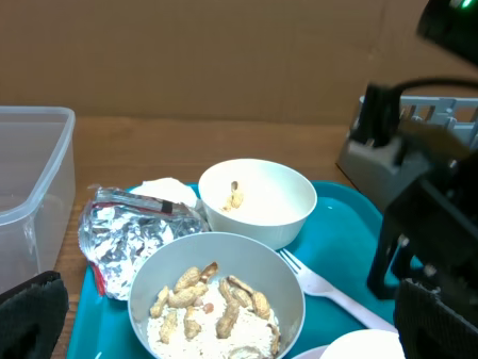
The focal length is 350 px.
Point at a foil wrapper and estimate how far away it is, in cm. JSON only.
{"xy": [130, 224], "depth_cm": 29.0}
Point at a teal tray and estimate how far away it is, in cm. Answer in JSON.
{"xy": [333, 245], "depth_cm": 35.7}
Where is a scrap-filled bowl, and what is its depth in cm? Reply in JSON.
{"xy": [246, 259], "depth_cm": 28.5}
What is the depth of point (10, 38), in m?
0.527
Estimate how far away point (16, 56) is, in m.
0.540
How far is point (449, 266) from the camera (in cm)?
18.1
